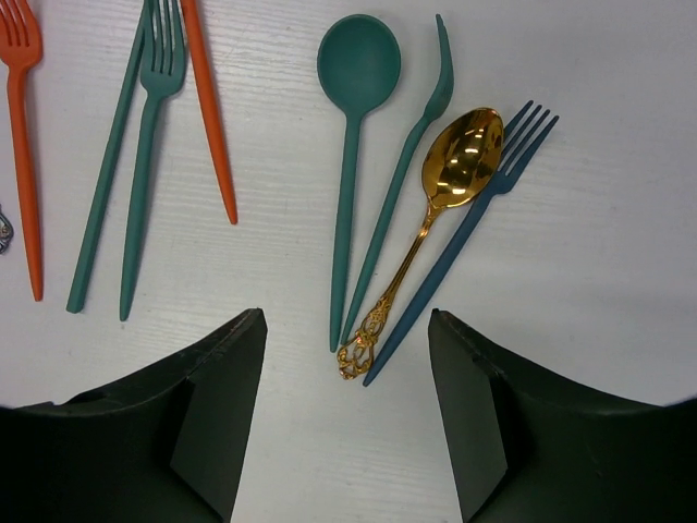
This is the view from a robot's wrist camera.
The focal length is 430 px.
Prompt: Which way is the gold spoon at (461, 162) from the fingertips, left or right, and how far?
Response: That's 5.6 cm to the right.

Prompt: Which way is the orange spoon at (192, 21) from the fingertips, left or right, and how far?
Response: That's 7.9 cm to the left.

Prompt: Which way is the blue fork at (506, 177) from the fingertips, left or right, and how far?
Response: That's 8.4 cm to the right.

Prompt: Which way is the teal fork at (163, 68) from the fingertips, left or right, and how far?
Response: That's 9.8 cm to the left.

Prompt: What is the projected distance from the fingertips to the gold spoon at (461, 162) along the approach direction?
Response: 9.1 cm along the approach axis.

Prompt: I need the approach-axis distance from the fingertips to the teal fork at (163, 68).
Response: 14.4 cm more.

